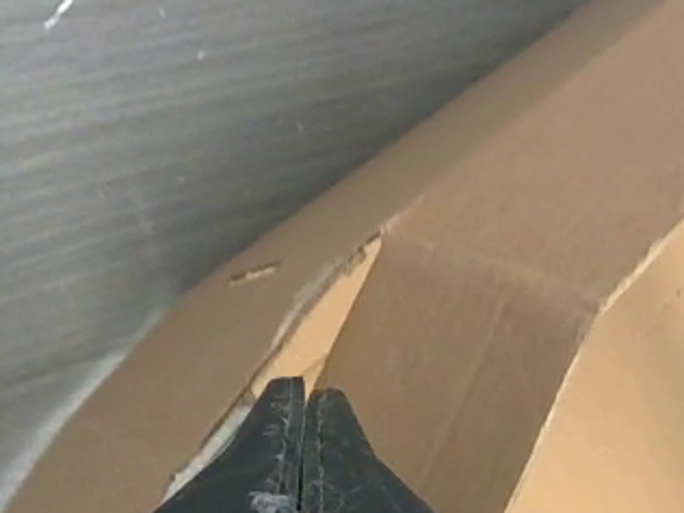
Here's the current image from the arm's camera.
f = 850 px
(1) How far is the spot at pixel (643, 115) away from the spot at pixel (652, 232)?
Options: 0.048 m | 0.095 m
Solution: 0.048 m
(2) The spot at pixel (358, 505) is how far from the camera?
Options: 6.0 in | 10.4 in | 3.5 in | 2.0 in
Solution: 3.5 in
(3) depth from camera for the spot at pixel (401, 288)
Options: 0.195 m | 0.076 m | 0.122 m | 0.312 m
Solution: 0.195 m
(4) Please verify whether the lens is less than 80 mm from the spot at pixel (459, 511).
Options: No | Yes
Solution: No
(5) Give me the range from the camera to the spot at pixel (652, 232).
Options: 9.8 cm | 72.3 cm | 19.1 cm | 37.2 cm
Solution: 19.1 cm
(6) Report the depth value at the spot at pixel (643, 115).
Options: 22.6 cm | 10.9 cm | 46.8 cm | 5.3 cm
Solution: 22.6 cm
